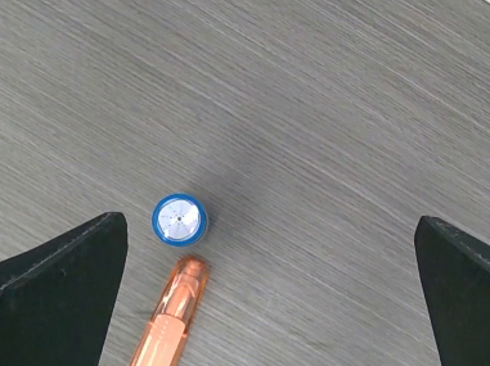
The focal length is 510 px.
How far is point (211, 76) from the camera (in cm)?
34.1
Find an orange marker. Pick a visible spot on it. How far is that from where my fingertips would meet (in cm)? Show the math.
Where the fingertips would meet: at (267, 224), depth ≈ 14.9 cm
Orange marker: at (153, 364), depth ≈ 29.7 cm
Forward = object depth − fingertip depth = 29.7 − 14.9 = 14.8 cm
Right of the fingertips ≈ -7.0 cm
Down from the fingertips ≈ 10.1 cm
Total distance = √(forward² + right² + down²) = √(14.8² + (-7.0)² + 10.1²) = 19.2 cm
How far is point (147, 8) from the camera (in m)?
0.342
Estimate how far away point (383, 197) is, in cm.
34.7
